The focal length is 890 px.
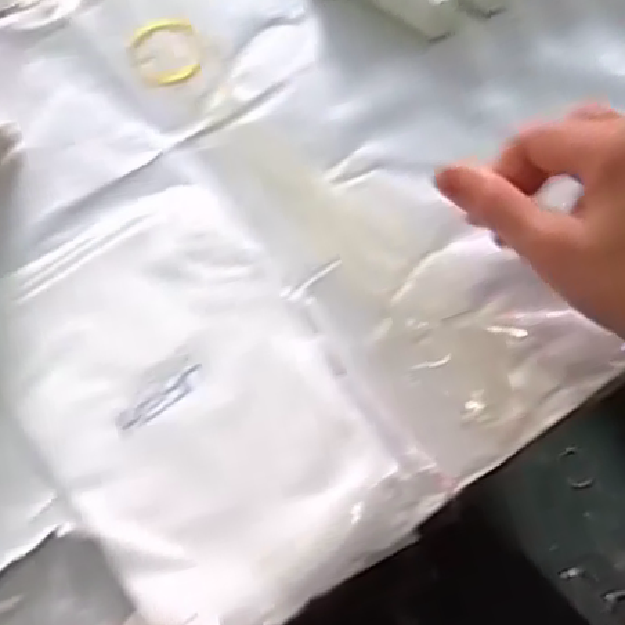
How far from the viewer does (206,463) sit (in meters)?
0.43

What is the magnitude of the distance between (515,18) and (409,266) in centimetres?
18.8

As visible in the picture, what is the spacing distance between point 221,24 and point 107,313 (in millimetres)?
203

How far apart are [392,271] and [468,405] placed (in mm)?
86

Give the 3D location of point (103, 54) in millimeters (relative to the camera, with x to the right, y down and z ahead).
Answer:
(-128, -158, 554)

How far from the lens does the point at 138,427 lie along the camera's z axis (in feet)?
1.44

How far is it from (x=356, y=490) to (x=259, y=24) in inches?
11.83

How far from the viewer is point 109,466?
0.43m

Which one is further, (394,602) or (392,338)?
(394,602)

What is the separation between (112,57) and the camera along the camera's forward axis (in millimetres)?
552

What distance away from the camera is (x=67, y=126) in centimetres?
52.7

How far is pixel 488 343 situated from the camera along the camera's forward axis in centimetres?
45.1

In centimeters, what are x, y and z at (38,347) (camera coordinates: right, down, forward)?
(-13.7, 1.7, 46.2)

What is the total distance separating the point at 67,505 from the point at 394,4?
0.34 m

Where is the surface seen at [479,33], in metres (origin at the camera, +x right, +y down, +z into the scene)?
(0.103, -0.172, 0.540)

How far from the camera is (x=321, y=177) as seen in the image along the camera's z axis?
500 mm

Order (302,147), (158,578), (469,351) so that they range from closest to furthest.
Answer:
(158,578), (469,351), (302,147)

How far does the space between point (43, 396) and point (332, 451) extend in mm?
144

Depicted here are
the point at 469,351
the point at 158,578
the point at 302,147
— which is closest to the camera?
the point at 158,578

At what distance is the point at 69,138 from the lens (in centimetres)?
52.2

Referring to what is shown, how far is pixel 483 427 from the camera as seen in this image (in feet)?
1.40

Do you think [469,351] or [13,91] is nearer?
[469,351]
